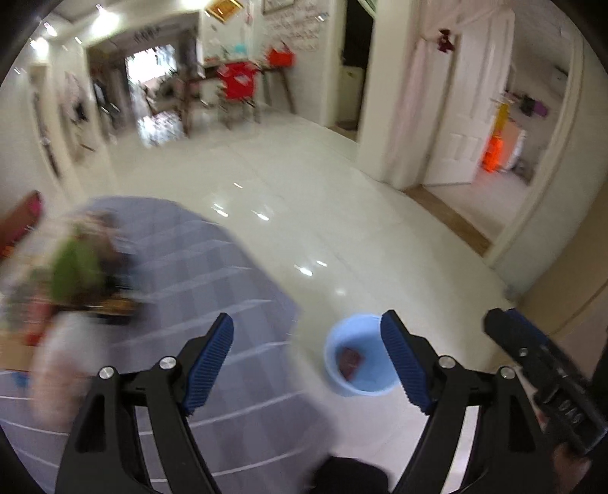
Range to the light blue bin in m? about 0.76 metres
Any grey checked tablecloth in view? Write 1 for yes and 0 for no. 1
